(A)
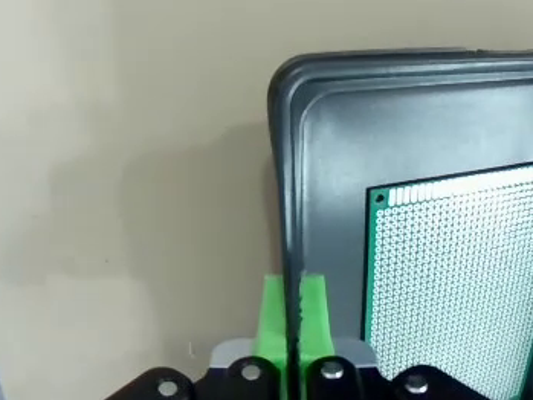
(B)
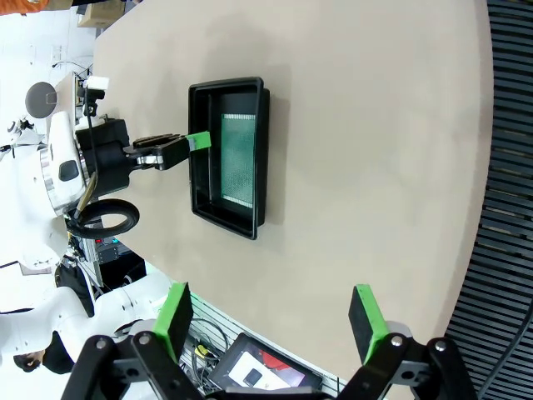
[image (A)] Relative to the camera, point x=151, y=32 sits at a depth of 147 mm.
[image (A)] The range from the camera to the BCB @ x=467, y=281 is 168 mm.
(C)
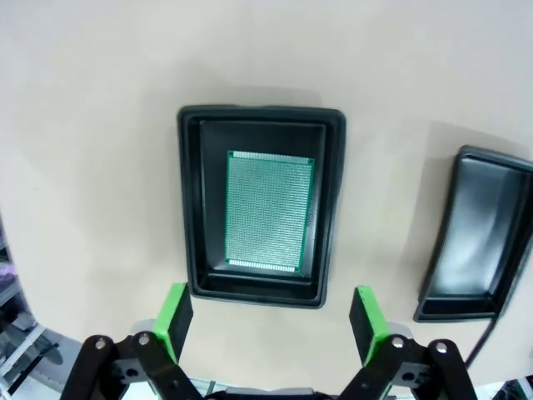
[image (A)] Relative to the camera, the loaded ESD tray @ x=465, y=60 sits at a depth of 110 mm.
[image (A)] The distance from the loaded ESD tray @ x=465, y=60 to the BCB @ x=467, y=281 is 84 mm.
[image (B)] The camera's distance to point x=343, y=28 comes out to 257 mm.
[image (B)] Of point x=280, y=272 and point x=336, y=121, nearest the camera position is point x=336, y=121.
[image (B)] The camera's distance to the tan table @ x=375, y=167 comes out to 275 mm.
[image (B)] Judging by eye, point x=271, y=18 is 307 mm from the camera.
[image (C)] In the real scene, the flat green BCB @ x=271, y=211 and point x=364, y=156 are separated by 102 mm, point to point.
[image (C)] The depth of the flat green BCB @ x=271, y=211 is 287 mm.
